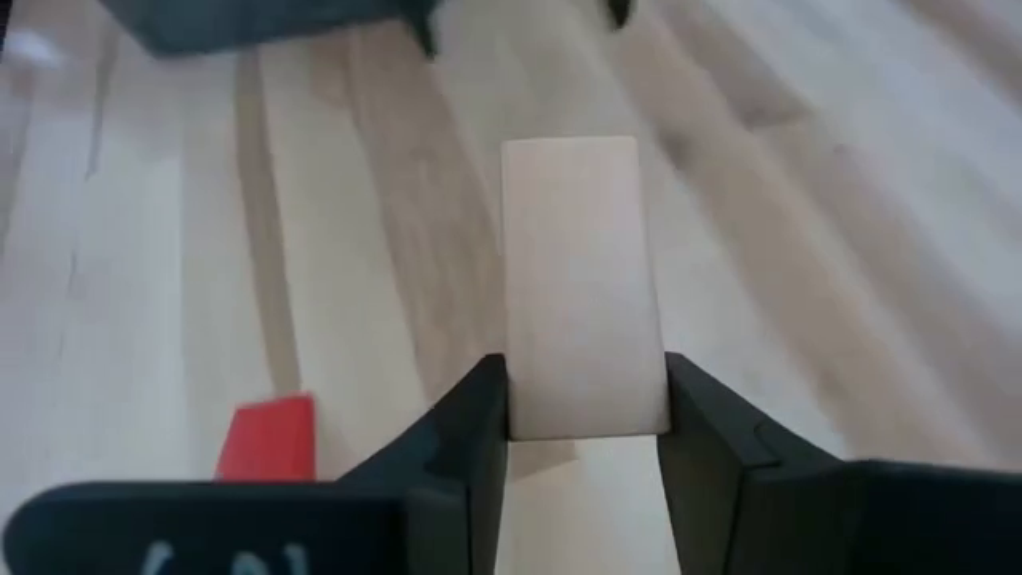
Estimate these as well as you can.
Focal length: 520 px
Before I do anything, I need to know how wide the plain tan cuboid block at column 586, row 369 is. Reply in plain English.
A grasp on the plain tan cuboid block at column 586, row 369 requires a jaw opening of about 27 mm.
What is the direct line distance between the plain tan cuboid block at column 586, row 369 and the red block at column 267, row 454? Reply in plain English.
As the crow flies, the plain tan cuboid block at column 586, row 369 to the red block at column 267, row 454 is 136 mm.
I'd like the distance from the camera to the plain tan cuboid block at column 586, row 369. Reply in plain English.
Looking through the camera, the plain tan cuboid block at column 586, row 369 is about 92 mm away.
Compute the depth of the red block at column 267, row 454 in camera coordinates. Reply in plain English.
Looking through the camera, the red block at column 267, row 454 is about 177 mm away.
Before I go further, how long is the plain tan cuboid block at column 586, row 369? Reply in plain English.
The length of the plain tan cuboid block at column 586, row 369 is about 58 mm.
